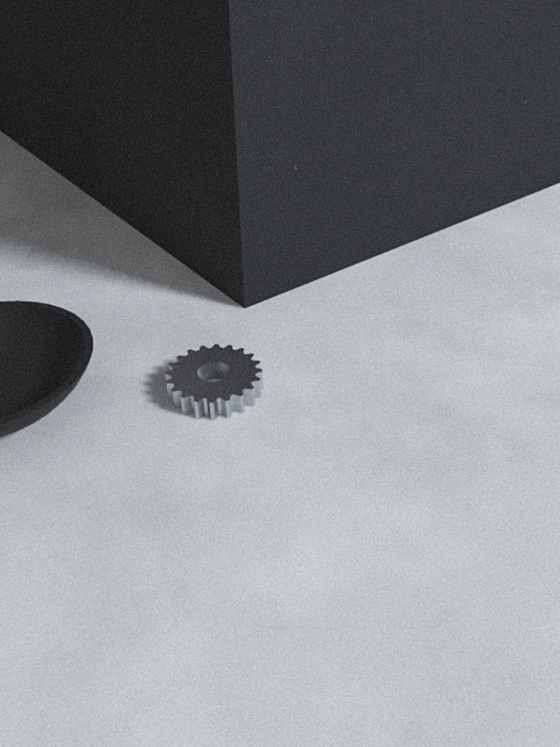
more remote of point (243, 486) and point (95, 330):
point (95, 330)
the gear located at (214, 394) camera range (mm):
225
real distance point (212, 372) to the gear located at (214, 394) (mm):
20
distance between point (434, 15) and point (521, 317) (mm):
132
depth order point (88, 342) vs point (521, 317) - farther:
point (521, 317)
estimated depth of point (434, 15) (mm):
270
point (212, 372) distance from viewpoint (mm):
243
